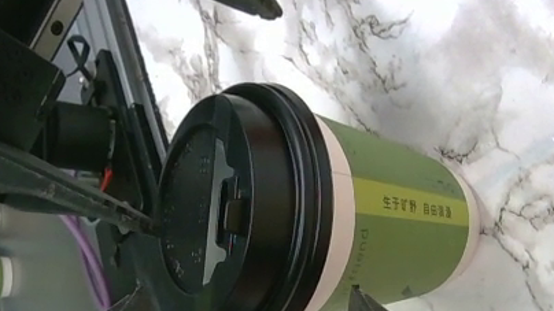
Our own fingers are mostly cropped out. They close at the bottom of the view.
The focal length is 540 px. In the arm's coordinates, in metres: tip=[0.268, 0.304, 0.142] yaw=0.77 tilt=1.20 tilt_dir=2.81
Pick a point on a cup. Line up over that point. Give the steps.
Cup: at (291, 207)
Spot straight below the gripper: (296, 306)
Offset right in the image ~ 0.005 m
Offset up in the image ~ 0.028 m
Image right, in the arm's axes = (cos(yaw), sin(yaw)) = (cos(0.77), sin(0.77)) = (0.718, 0.696)
Image up, in the arm's axes = (-sin(yaw), cos(yaw)) = (-0.696, 0.718)
Move = offset right * image right + offset up * image up = 0.005 * (0.718, 0.696) + 0.028 * (-0.696, 0.718) = (-0.016, 0.024) m
Target = tip + move = (0.268, 0.304) + (-0.016, 0.024) = (0.252, 0.328) m
Distance to move = sqrt((-0.016)**2 + 0.024**2) = 0.029 m
Already lined up (within 0.02 m)? 0.029 >= 0.02, so no
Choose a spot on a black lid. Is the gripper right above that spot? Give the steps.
Black lid: at (246, 187)
Spot straight below the gripper: (296, 306)
Offset right in the image ~ -0.002 m
Offset up in the image ~ 0.034 m
Image right, in the arm's axes = (cos(yaw), sin(yaw)) = (cos(0.77), sin(0.77)) = (0.718, 0.696)
Image up, in the arm's axes = (-sin(yaw), cos(yaw)) = (-0.696, 0.718)
Move = offset right * image right + offset up * image up = -0.002 * (0.718, 0.696) + 0.034 * (-0.696, 0.718) = (-0.025, 0.023) m
Target = tip + move = (0.268, 0.304) + (-0.025, 0.023) = (0.243, 0.327) m
Distance to move = sqrt((-0.025)**2 + 0.023**2) = 0.034 m
Lined up (within 0.02 m)? 0.034 >= 0.02, so no
